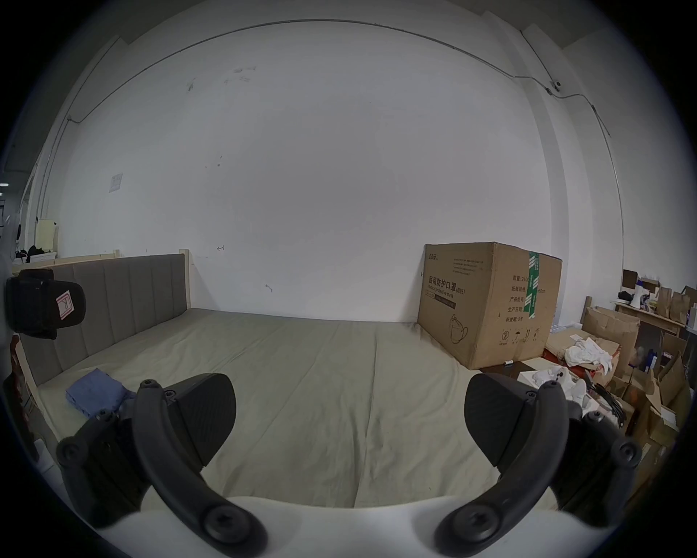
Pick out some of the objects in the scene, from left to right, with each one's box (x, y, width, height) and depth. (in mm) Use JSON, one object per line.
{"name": "large brown cardboard box", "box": [418, 243, 144, 126], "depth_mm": 635}
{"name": "wooden table", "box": [480, 361, 73, 19], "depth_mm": 608}

